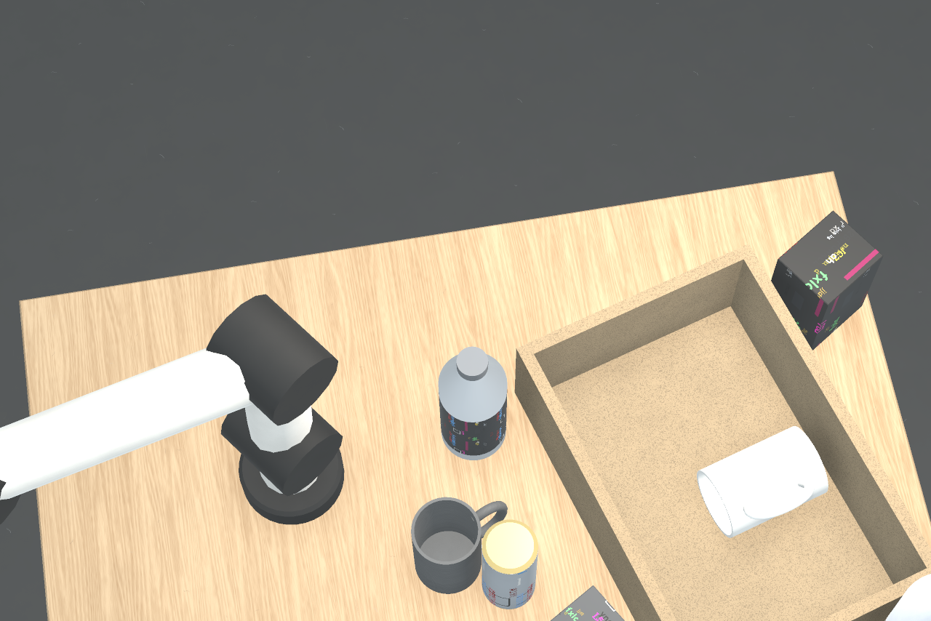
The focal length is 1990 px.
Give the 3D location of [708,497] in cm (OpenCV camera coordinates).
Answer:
(24.5, 18.9, 200.9)

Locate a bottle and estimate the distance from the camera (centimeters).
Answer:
[473,404], 190.9 centimeters

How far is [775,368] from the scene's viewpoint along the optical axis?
2043mm

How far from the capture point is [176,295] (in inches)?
83.24

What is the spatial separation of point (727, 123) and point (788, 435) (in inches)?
40.25

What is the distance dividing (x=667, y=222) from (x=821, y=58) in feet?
2.997

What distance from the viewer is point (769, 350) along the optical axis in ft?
6.681

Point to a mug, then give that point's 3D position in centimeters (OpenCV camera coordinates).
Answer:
[451, 541], at (-1.4, 23.2, 199.9)

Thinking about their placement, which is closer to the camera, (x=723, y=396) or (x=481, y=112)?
(x=723, y=396)

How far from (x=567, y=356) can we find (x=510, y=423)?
0.101 meters

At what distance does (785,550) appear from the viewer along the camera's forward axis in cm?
199.3

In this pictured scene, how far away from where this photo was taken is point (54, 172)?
289.2 cm

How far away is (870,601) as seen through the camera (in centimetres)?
185.2

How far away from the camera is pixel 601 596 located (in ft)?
5.527

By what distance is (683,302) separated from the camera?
2.022 metres

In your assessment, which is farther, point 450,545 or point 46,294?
point 46,294

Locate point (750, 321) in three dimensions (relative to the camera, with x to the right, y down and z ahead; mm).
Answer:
(294, 12, 2056)

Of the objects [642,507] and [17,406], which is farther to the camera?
[17,406]

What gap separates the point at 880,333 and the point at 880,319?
0.021 metres
